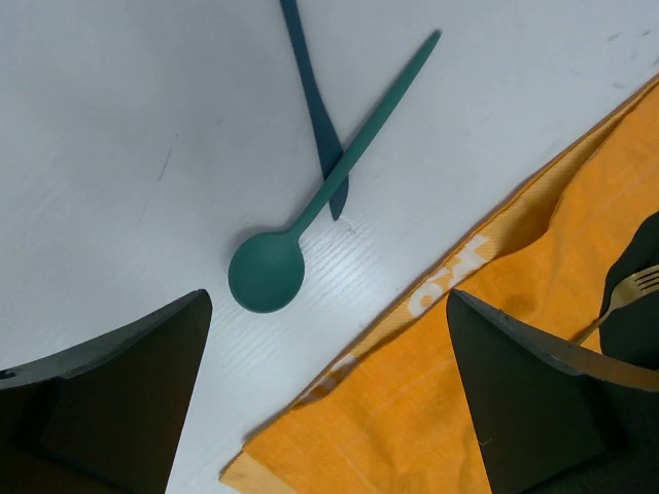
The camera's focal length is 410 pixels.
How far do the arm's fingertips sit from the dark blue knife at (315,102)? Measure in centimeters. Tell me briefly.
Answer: About 10.9 cm.
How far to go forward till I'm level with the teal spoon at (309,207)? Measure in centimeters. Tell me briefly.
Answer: Roughly 7.5 cm ahead of the tips.
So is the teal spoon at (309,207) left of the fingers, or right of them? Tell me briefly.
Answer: Left, that's it.
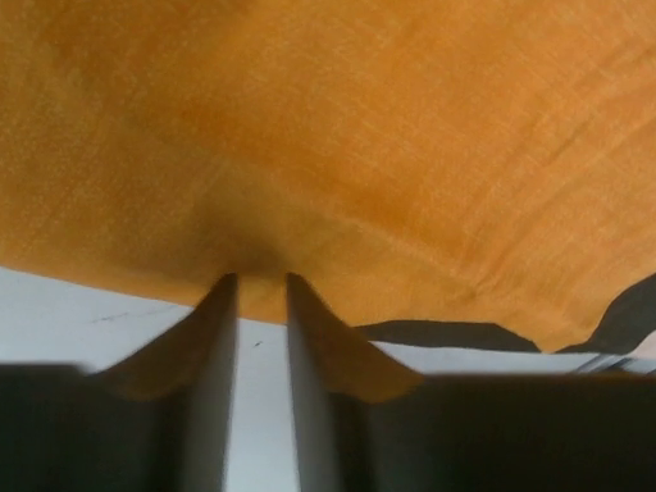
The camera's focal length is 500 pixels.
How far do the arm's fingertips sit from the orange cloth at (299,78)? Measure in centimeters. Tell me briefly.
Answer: About 6.2 cm.
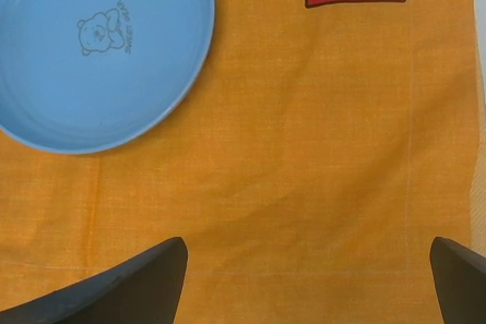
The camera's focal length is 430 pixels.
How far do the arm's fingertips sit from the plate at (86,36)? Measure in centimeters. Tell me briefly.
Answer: About 28.8 cm.
